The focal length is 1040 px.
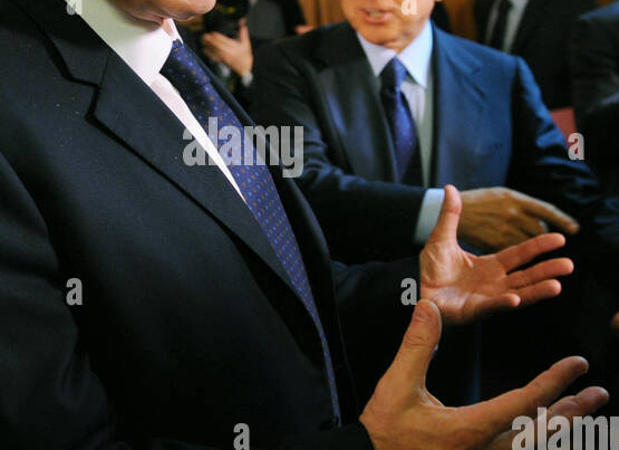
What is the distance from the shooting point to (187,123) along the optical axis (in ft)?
4.23

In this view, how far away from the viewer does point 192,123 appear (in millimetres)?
1295

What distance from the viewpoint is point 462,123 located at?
8.36 feet

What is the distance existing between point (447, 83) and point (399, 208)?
40 cm

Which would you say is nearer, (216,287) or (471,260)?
(216,287)

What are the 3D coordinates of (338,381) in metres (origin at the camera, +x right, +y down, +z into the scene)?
(0.04, 0.21, 1.43)

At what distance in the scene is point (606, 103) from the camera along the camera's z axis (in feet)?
9.33

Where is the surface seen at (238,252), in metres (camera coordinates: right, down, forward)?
(-0.08, 0.03, 1.22)

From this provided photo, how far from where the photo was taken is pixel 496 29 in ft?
15.9

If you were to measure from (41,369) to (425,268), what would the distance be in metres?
0.70

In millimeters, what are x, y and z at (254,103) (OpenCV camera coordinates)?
(-140, -309, 2638)

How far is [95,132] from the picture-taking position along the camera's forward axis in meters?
1.17

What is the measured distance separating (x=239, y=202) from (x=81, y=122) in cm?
21

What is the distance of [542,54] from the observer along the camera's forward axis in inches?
179

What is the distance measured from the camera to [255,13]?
189 inches

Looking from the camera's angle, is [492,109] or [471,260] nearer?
[471,260]

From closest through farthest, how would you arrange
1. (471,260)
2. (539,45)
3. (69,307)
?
1. (69,307)
2. (471,260)
3. (539,45)

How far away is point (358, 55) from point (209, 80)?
124 centimetres

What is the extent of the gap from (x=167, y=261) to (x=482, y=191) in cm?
124

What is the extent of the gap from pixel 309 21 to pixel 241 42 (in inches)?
92.1

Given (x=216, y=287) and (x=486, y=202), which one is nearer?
(x=216, y=287)

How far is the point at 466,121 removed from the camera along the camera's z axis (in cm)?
256

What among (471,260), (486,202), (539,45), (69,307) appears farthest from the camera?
(539,45)
